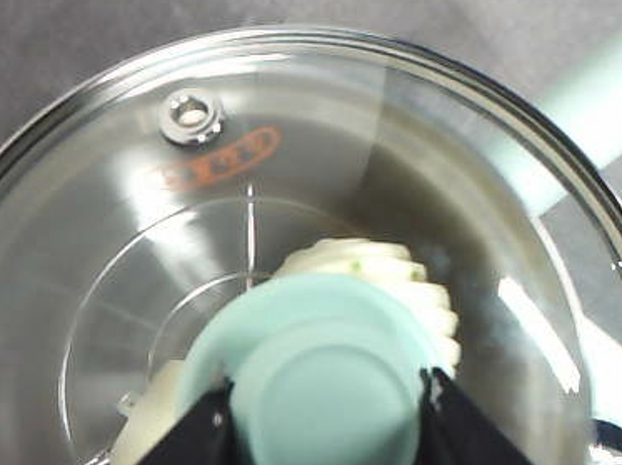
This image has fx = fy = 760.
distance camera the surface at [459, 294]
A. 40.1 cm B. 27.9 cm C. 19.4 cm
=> C
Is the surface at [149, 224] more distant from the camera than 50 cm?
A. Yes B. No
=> B
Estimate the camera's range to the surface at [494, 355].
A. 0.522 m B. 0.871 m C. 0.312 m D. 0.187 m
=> D
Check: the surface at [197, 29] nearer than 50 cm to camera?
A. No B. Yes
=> B
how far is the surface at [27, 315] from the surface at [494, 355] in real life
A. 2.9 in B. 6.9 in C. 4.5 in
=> C
